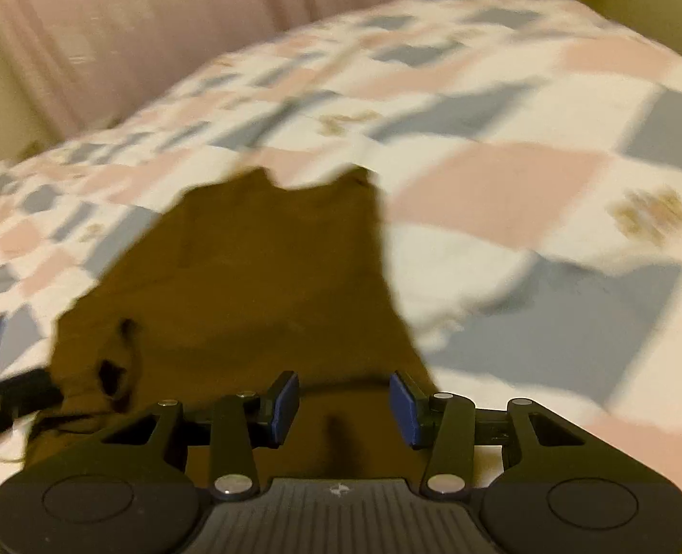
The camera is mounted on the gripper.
Q1. What's the depth to the spot at (159, 239)? Tell me briefly.
A1. Its depth is about 359 mm.

Q2. Can you tell me which is farther away, the spot at (155, 335) or the spot at (181, 173)? Tell me briefly.
A2. The spot at (181, 173).

Q3. quick check: the spot at (338, 456) or the spot at (93, 152) closer to cam? Tell me briefly.
A3. The closer one is the spot at (338, 456).

Q4. Estimate how far from the lens the spot at (296, 276) is. Tell me briefly.
A4. The camera is 262 mm from the spot at (296, 276).

Q5. Tell me how far into the scene the spot at (87, 95) sits, measured from the camera. Tell me briefly.
A5. Close to 1313 mm.

Q6. how far the spot at (338, 456) from the spot at (93, 152)
Tell me briefly.
A6. About 1060 mm, straight-line.

